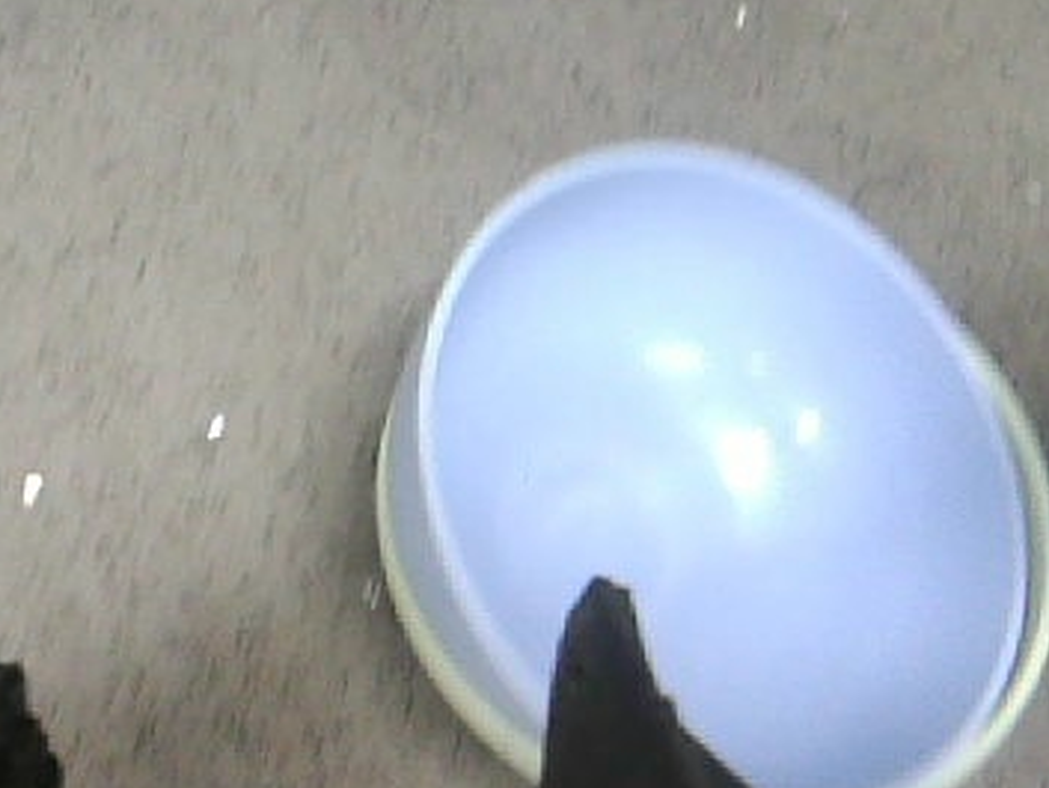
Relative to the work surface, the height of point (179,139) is 0 inches.
